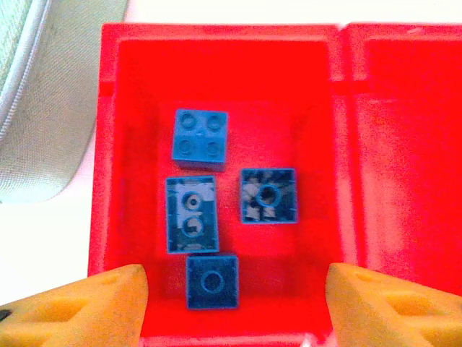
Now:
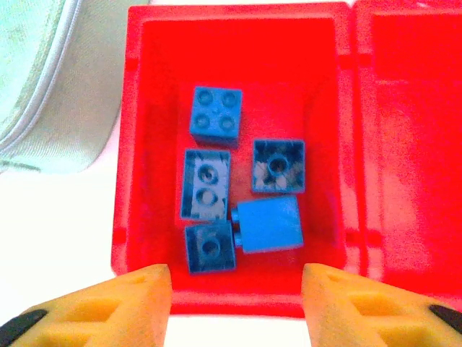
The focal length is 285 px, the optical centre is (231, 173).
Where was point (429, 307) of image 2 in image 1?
on the gripper
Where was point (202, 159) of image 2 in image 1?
[186, 186]
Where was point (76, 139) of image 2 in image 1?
[44, 167]
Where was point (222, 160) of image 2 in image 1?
[208, 187]
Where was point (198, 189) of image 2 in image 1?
[182, 219]
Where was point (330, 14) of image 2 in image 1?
[323, 37]
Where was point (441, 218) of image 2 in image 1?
[433, 242]
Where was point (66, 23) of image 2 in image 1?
[28, 41]
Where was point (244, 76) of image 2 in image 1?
[229, 96]
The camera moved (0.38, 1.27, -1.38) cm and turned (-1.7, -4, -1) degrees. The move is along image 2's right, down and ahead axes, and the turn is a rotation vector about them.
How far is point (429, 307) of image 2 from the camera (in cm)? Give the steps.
In image 1: it moves with the camera, so can't triangulate
Depth ≈ 6.3 cm
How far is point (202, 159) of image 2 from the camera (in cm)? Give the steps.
In image 1: (186, 186)
Lens distortion: small
Corrected for the turn = (186, 186) rotated by (1.7, 4, 1) degrees = (206, 177)
Parallax in y = 177 − 159 = 18 px
Pixels from centre = 177 − 173 = 4 px
Depth = (focal length × move down − pixels from centre × move ahead) / parallax = (285 × 1.27 − 4 × (-1.38)) / 18 = (361.95 − (-5.52)) / 18 = 367.47 / 18 = 20.4 cm
